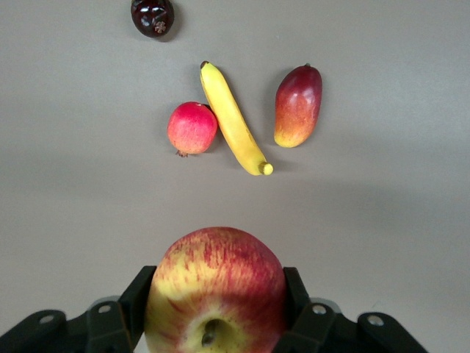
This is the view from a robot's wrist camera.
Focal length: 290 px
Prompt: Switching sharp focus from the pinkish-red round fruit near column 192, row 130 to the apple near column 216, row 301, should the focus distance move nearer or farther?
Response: nearer

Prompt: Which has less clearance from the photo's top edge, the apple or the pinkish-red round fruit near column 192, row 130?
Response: the pinkish-red round fruit

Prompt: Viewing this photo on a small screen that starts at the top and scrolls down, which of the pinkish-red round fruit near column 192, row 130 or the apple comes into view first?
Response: the pinkish-red round fruit

